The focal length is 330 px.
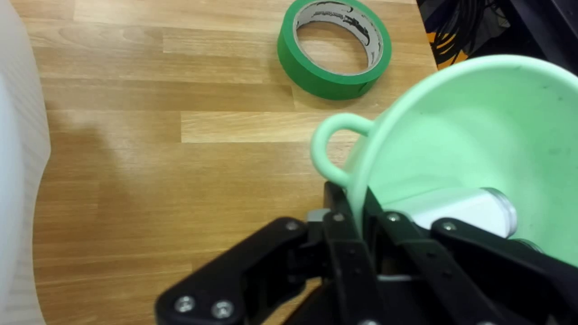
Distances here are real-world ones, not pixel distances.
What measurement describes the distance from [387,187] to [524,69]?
87mm

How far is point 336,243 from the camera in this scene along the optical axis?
0.339ft

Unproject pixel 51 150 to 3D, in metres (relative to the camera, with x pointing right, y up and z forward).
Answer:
(-0.161, 0.009, 0.224)

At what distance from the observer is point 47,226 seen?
20.7 cm

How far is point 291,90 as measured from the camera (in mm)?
284

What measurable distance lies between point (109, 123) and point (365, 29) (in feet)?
0.77

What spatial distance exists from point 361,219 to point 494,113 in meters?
0.11

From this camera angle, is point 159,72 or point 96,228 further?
point 159,72

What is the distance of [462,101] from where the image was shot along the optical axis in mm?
182

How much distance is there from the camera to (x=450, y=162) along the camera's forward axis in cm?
19.9

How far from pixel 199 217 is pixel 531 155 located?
8.31 inches

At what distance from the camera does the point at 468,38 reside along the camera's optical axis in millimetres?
513

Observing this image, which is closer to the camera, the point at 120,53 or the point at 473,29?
the point at 120,53

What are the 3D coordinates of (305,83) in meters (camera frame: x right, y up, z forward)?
(0.015, 0.068, 0.279)

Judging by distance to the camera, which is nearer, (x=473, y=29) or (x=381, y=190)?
(x=381, y=190)

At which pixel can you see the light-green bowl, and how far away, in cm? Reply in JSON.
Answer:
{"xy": [474, 145], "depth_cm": 19.8}

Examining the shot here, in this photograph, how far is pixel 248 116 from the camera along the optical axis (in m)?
0.27

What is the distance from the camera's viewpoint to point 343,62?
309 mm

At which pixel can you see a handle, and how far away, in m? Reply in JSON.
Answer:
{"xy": [319, 146], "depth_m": 0.162}
